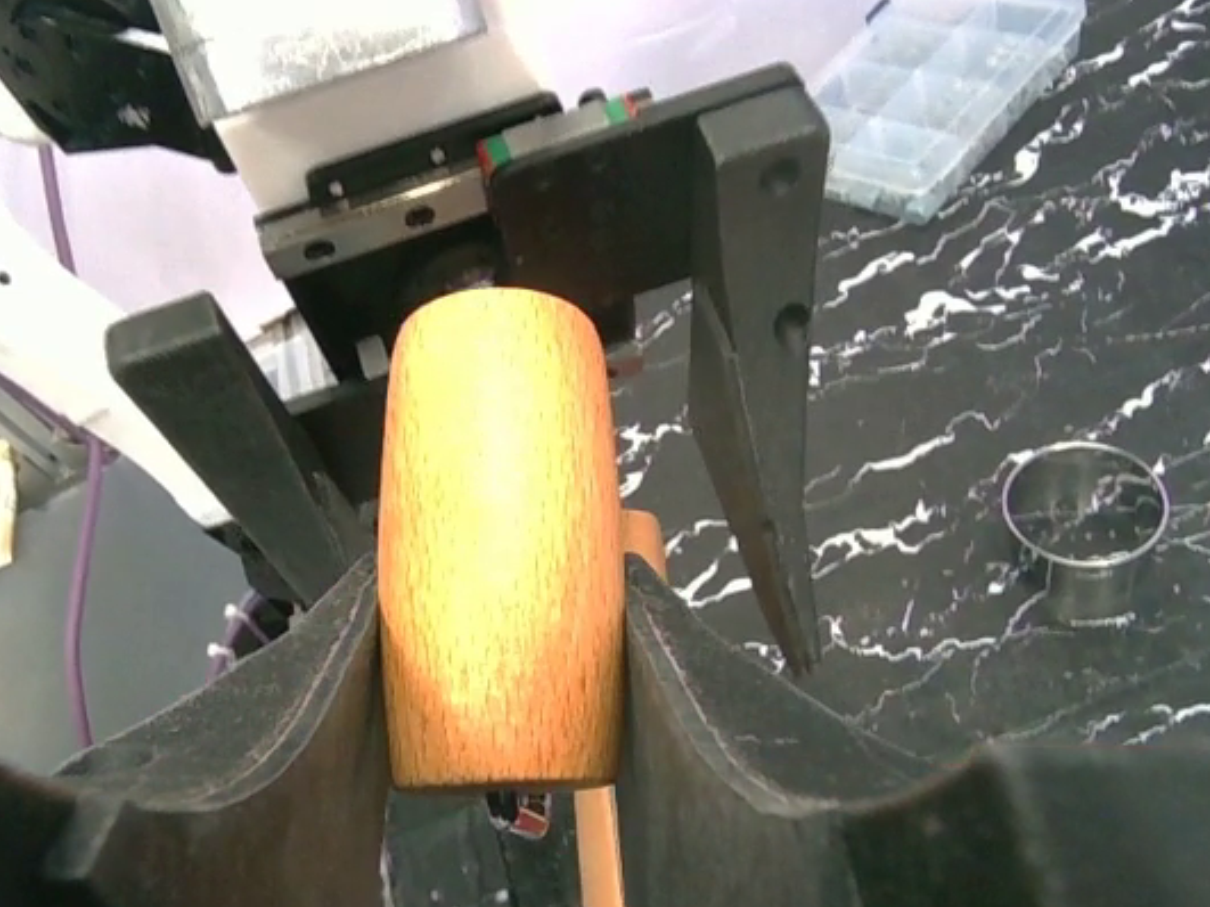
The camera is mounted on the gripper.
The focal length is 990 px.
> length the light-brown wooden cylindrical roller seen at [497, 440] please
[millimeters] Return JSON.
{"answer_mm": 57}
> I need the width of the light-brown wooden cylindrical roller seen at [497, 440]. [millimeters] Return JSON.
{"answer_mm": 28}
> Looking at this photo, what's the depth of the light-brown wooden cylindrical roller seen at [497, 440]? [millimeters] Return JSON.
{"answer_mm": 113}
